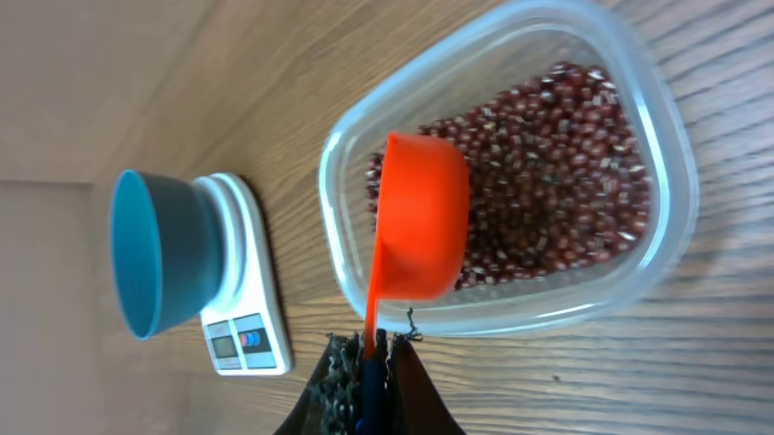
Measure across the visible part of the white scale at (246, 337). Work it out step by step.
True span ≈ 21.0 cm
Opposite edges: (212, 175), (253, 374)
Span in pixels = √((253 − 212)² + (374 − 175)²) = 203 px
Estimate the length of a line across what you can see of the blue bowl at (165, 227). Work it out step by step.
True span ≈ 13.8 cm
Opposite edges: (160, 176), (173, 325)
Span in pixels = √((173 − 160)² + (325 − 176)²) = 150 px
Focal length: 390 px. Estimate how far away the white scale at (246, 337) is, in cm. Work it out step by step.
Depth = focal length × true span ÷ span in pixels = 390 × 21.0 ÷ 203 = 40.3 cm
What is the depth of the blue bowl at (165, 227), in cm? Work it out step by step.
Depth = focal length × true span ÷ span in pixels = 390 × 13.8 ÷ 150 = 35.9 cm
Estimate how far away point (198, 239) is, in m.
0.352
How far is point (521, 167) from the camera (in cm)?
19.0
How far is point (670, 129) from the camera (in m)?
0.113
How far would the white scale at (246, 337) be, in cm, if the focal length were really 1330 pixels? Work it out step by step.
Depth = focal length × true span ÷ span in pixels = 1330 × 21.0 ÷ 203 = 137.6 cm
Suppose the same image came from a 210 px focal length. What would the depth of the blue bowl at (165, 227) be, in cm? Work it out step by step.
Depth = focal length × true span ÷ span in pixels = 210 × 13.8 ÷ 150 = 19.3 cm
